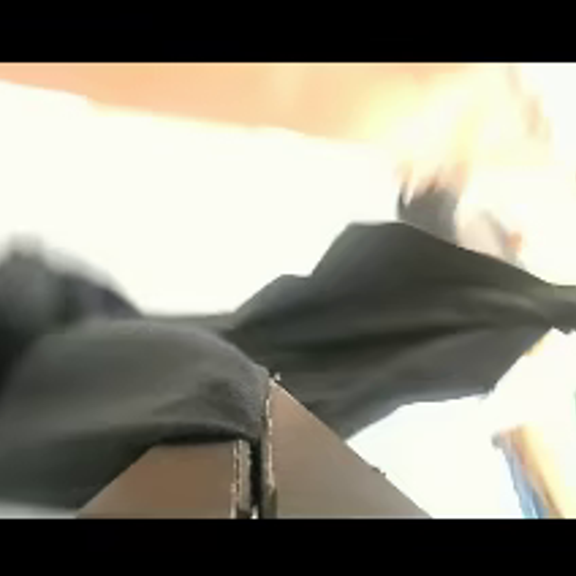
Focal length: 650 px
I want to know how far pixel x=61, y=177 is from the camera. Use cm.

about 66.9 centimetres

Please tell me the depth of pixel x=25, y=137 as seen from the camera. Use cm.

about 65.1 centimetres

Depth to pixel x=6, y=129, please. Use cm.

about 63.5 centimetres

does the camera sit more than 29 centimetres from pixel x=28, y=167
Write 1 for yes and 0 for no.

1

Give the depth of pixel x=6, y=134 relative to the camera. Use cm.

about 63.3 centimetres

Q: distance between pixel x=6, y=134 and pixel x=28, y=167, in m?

about 0.037 metres

